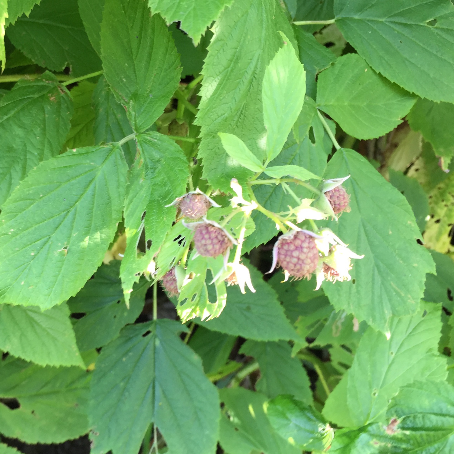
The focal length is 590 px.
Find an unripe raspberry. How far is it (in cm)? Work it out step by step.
Location: (297, 255)
Edge pixels: (287, 233), (306, 277)
Span in the image = √((306 - 287)² + (277 - 233)²) = 48 px
Physical span ≈ 1.4 cm
Depth = focal length × physical span / span in the image = 590 × 1.4 / 48 = 17.2 cm
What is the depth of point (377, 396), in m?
0.232
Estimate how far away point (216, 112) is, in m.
0.174
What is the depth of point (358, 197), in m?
0.223
